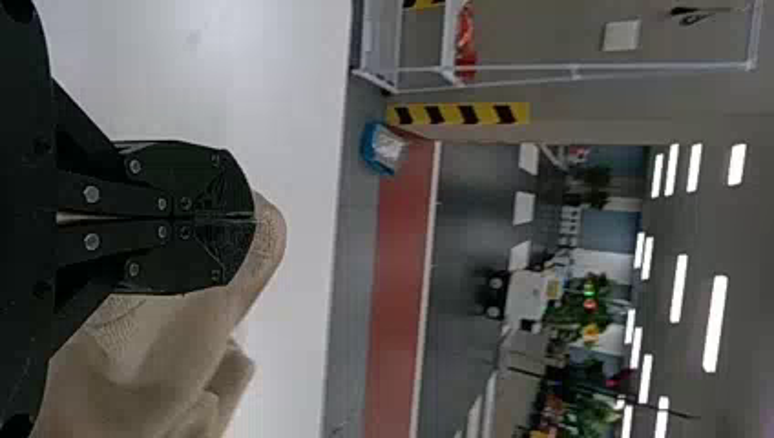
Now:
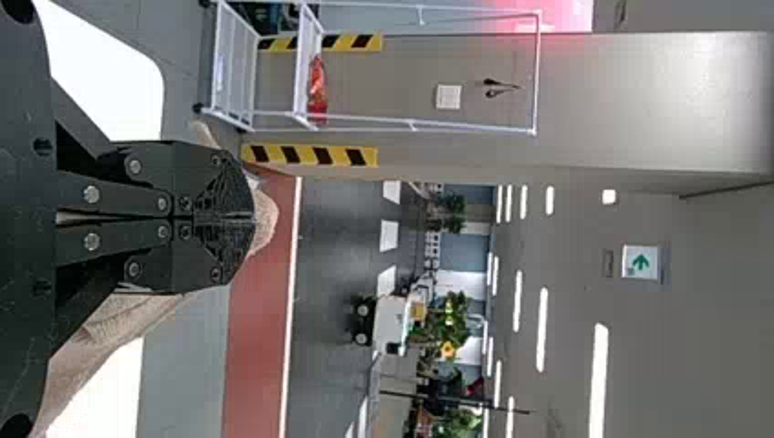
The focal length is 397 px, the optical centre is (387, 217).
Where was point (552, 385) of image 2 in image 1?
[726, 391]
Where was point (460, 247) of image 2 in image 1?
[603, 224]
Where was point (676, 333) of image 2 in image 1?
out of view
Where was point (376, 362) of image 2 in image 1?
[507, 337]
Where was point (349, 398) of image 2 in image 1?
[478, 370]
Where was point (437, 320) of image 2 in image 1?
[573, 301]
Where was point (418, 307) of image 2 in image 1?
[554, 286]
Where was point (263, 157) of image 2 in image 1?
[407, 119]
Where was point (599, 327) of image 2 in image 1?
out of view
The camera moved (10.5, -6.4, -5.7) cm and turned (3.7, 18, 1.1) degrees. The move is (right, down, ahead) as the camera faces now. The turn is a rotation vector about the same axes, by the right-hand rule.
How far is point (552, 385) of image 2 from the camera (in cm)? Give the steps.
Match in image 1: (726, 391)
Lens distortion: small
Without the rotation = (726, 391) rotated by (-3.7, -18, -1.1) degrees = (560, 383)
Disparity in x = 560 − 552 = 8 px, too small to triangulate
Depth ≈ 536.0 cm
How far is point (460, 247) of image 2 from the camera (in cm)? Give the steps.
Match in image 1: (603, 224)
Lens distortion: small
Without the rotation = (603, 224) rotated by (-3.7, -18, -1.1) degrees = (462, 245)
Disparity in x = 462 − 460 = 2 px, too small to triangulate
Depth ≈ 1517.2 cm
